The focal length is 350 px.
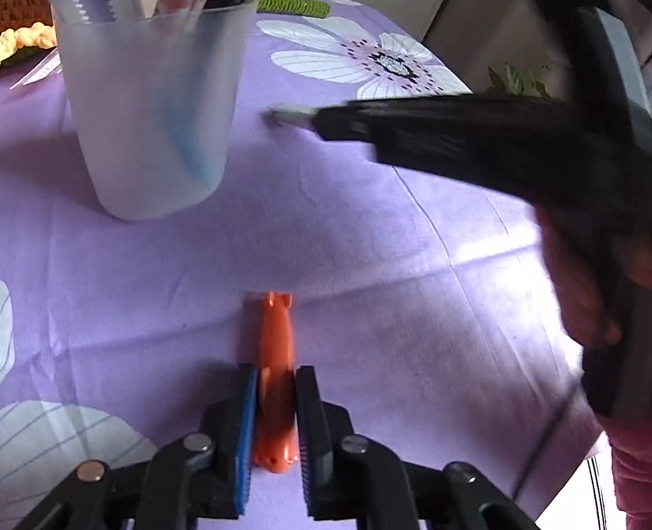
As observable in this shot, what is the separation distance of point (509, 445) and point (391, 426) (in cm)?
7.6

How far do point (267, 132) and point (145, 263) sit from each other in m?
0.109

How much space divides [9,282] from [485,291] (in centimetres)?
24.4

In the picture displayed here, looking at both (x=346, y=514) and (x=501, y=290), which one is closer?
(x=346, y=514)

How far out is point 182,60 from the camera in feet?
0.285

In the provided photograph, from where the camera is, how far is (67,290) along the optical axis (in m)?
0.113

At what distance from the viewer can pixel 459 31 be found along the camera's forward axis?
0.722m

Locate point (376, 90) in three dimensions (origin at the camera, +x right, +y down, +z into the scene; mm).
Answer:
(46, -148, 268)

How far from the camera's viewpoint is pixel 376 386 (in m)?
0.139

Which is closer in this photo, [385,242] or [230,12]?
[230,12]

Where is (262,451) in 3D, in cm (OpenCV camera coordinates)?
(-2.0, 6.3, 10.4)

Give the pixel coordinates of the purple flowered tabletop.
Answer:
[393,270]

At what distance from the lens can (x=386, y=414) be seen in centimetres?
13.4

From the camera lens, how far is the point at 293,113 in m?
0.189

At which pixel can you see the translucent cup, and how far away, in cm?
(157, 111), 9.8 cm

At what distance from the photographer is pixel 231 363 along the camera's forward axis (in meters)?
0.124

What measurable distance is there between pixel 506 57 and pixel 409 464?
2.953 ft

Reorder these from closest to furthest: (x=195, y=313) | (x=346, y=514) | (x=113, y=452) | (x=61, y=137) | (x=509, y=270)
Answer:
(x=346, y=514) < (x=113, y=452) < (x=195, y=313) < (x=61, y=137) < (x=509, y=270)

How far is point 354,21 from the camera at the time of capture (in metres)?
0.360
